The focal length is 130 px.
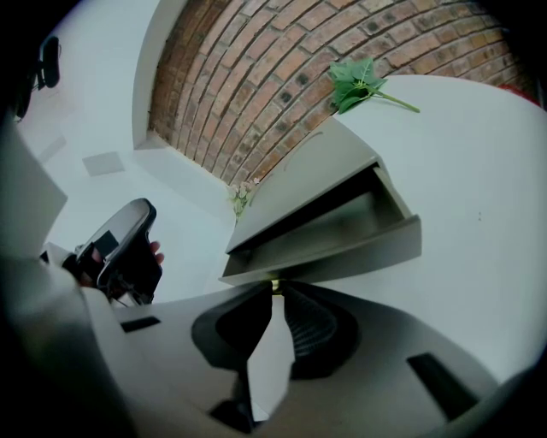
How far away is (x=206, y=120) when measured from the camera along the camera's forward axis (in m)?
0.416

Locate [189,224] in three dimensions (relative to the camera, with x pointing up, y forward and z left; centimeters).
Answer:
(-4.1, 58.0, 45.3)

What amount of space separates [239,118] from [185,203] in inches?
17.74

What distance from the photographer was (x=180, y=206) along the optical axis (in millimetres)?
559

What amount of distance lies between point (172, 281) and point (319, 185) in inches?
28.70

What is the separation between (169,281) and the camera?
1.520ft

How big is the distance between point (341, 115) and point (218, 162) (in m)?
0.548

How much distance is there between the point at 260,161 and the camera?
52.9 cm

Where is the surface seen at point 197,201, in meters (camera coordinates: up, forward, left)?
(0.072, 0.553, 0.382)

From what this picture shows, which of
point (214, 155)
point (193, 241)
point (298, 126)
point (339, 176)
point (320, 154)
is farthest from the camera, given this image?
point (193, 241)

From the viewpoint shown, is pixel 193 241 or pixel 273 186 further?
pixel 193 241

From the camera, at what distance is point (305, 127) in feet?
1.280

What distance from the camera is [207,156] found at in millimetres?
553

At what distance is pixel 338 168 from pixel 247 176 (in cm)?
57.0

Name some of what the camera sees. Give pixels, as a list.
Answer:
- shallow grey tray [342, 230]

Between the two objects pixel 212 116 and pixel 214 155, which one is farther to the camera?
pixel 214 155

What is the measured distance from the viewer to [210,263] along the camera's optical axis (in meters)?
0.618

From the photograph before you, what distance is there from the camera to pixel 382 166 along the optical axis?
0.064 m
